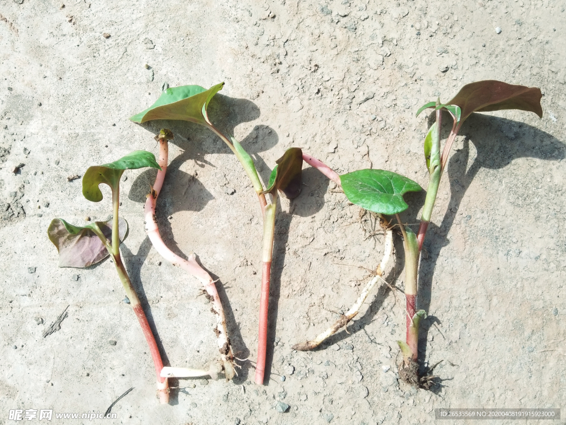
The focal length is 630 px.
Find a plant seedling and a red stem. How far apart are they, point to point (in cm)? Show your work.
Plant seedling: at (435, 168), depth ≈ 25.2 cm
Red stem: at (263, 324), depth ≈ 25.5 cm
Offset in the image plane ≈ 9.3 cm
Depth offset = 25.5 − 25.2 = 0.3 cm
Straight-line distance = √(offset in the image plane² + depth offset²) = √(9.3² + 0.3²) = 9.3 cm
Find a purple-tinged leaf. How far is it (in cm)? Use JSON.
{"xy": [82, 241], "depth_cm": 26.7}
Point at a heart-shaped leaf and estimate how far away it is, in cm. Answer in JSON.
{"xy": [490, 99], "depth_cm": 24.8}
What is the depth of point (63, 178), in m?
0.279
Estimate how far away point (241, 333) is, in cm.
26.5
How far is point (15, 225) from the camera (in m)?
0.277
